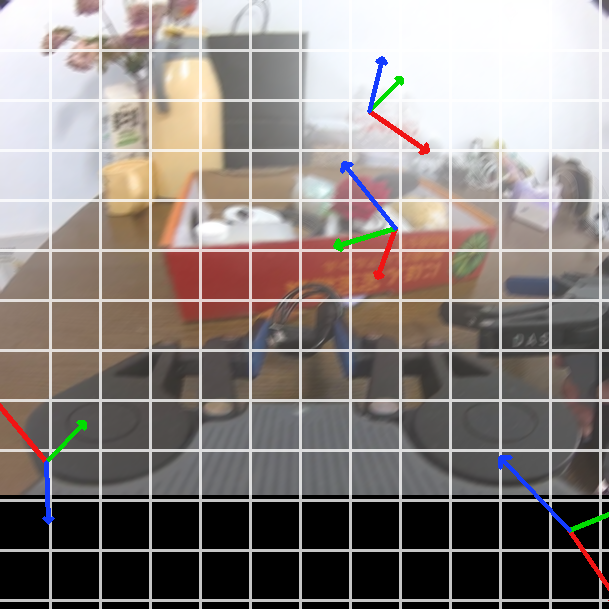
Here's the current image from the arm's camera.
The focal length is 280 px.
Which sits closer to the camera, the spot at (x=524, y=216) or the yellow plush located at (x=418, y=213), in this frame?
The yellow plush located at (x=418, y=213)
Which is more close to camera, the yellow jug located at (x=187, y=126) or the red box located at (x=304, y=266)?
The red box
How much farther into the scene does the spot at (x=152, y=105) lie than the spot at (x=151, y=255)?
~0.075 m
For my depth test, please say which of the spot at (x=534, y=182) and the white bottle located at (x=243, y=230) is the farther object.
The spot at (x=534, y=182)
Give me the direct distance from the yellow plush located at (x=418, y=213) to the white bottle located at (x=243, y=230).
~0.188 m
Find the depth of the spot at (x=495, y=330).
~0.131 m
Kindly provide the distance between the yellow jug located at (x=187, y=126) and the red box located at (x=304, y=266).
~0.347 m
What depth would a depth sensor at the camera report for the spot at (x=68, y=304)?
~0.215 m
